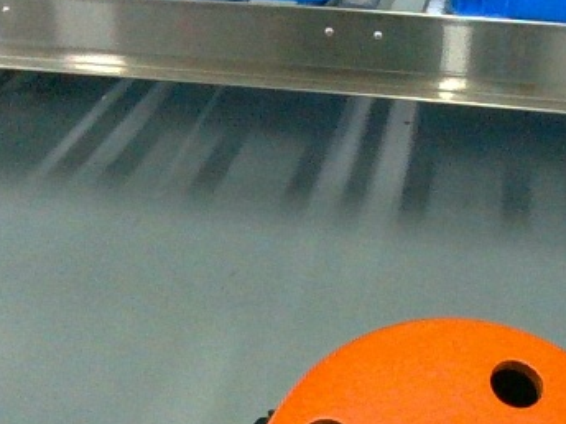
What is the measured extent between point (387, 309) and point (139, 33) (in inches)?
18.60

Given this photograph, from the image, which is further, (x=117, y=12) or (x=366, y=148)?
(x=366, y=148)

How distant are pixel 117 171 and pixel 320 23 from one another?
1.868 ft

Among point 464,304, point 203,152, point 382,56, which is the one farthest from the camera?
point 203,152

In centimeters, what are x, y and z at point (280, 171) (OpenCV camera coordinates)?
(-0.3, -6.8, 117.4)

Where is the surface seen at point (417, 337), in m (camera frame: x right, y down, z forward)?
(0.015, 0.014, 0.073)

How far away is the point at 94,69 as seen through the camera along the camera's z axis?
875 millimetres

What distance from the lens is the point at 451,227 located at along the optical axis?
1.020m

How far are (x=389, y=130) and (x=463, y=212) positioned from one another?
0.910ft

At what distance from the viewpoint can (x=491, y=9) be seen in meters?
0.770

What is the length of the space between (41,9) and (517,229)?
72.3 centimetres

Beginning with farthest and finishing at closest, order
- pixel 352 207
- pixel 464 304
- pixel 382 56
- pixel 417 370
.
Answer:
pixel 352 207, pixel 464 304, pixel 382 56, pixel 417 370

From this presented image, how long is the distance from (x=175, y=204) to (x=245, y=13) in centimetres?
42.5

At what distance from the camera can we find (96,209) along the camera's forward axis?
112.4 cm

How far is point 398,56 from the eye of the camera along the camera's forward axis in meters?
0.767

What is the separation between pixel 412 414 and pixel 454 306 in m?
0.862

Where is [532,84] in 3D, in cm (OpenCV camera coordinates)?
(28.3, -14.5, 74.3)

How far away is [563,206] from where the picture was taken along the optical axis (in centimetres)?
104.0

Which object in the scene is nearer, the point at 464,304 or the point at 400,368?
the point at 400,368

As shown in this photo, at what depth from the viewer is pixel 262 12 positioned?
779 mm

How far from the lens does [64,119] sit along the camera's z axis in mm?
1375

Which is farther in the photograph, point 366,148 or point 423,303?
point 366,148

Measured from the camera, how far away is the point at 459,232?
1008mm
